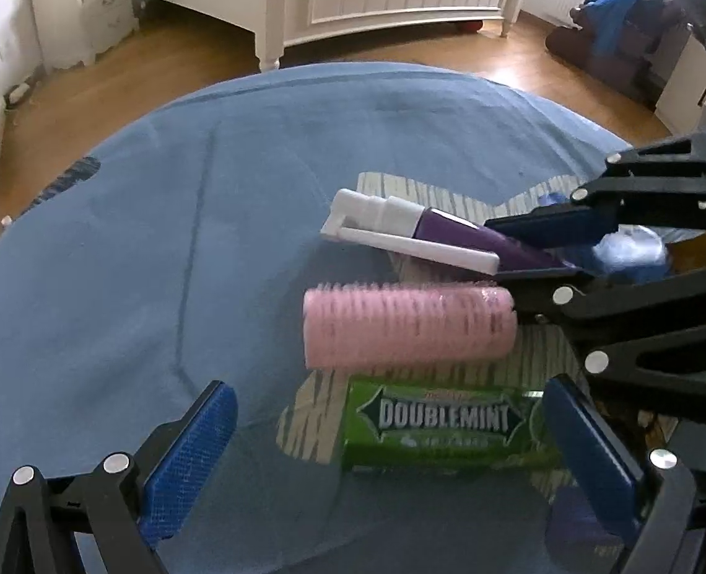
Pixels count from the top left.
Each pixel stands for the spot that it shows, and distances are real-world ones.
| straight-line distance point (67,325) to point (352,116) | 187 mm |
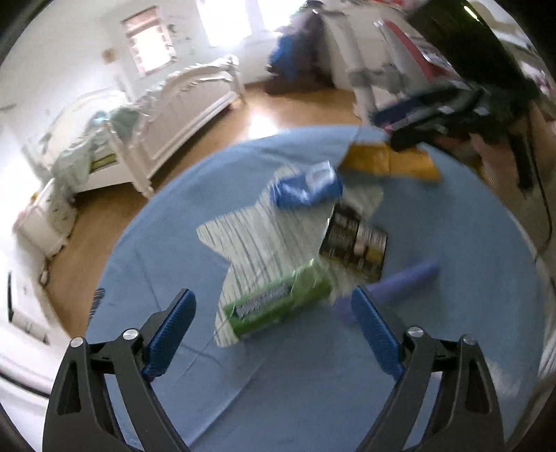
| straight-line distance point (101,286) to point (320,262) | 266 mm |
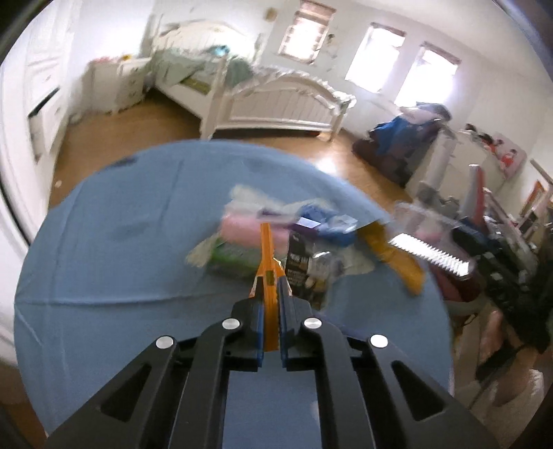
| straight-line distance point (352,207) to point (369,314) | 190 mm |
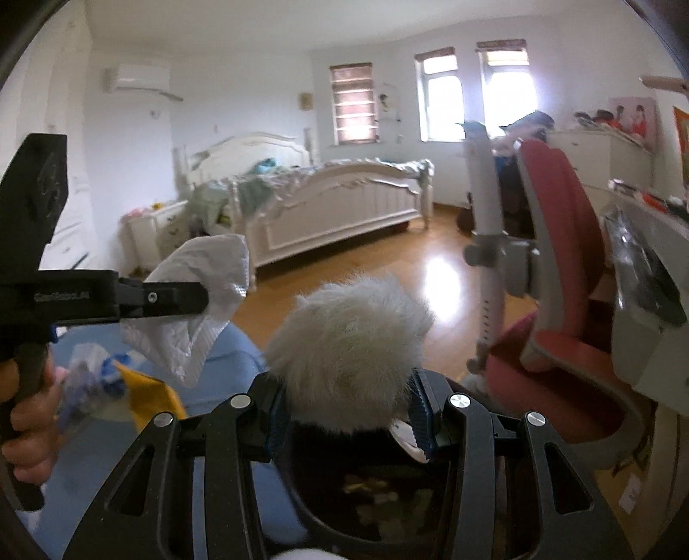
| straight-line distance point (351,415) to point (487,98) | 3594 mm |
